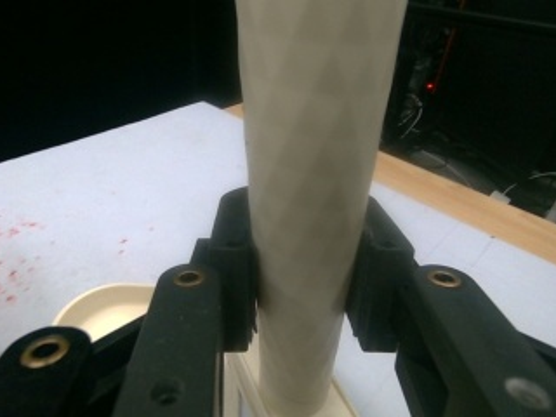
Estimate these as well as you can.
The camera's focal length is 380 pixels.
the pale upright brush handle at <317, 174> camera distance:
63 mm
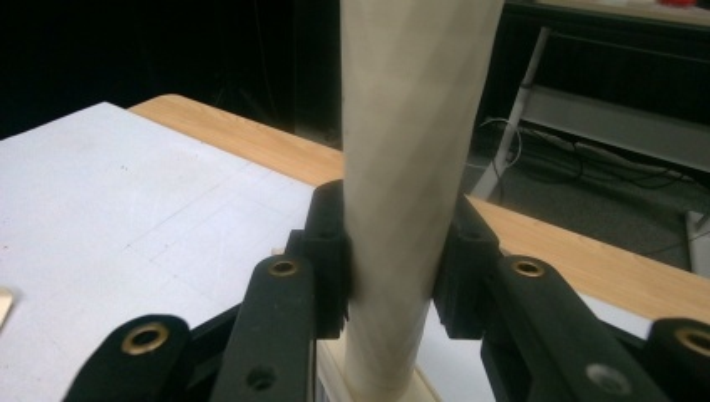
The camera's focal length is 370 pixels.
the cream brush handle at <406, 168> camera distance:
64 mm
